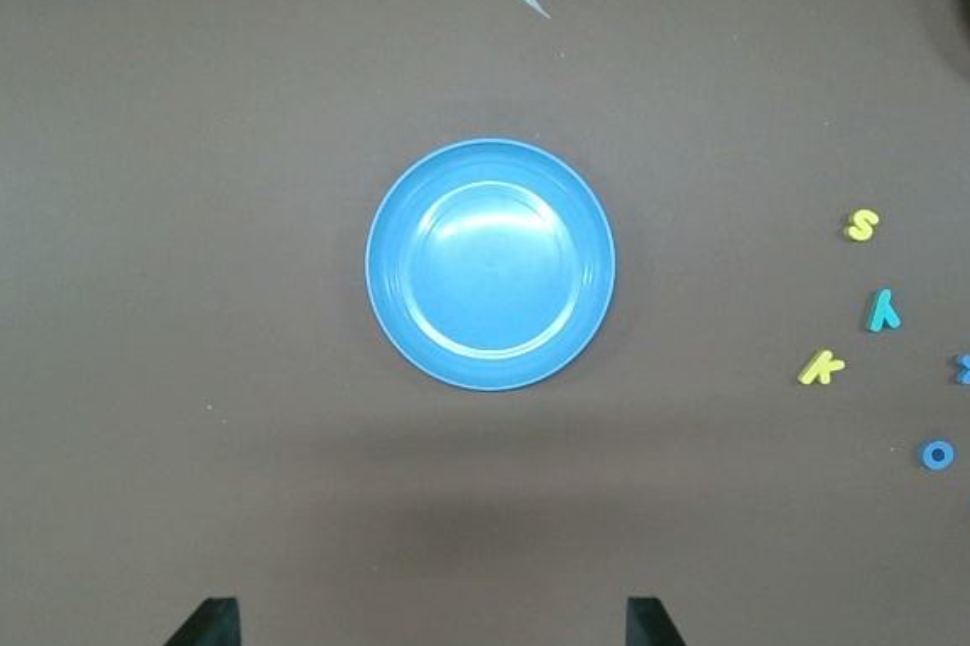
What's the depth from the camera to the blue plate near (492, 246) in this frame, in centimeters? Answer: Roughly 53 cm.
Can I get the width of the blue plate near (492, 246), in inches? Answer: Roughly 8 in.
